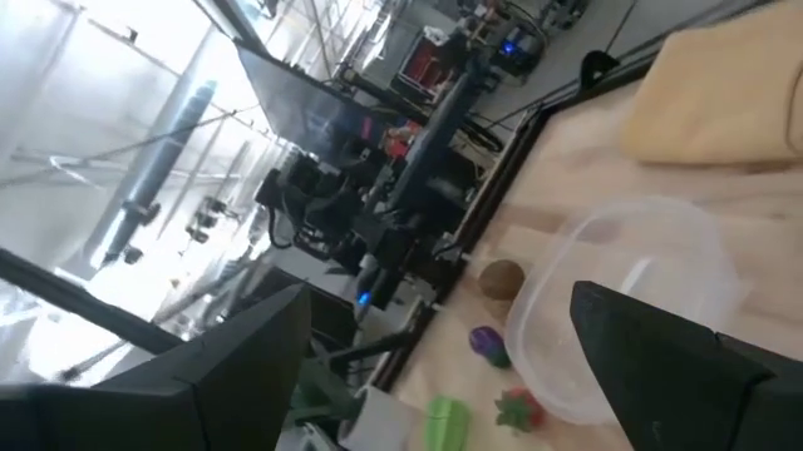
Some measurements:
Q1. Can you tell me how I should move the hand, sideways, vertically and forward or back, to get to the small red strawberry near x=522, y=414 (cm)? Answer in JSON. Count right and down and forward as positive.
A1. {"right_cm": 9.1, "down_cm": 21.7, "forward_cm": 17.5}

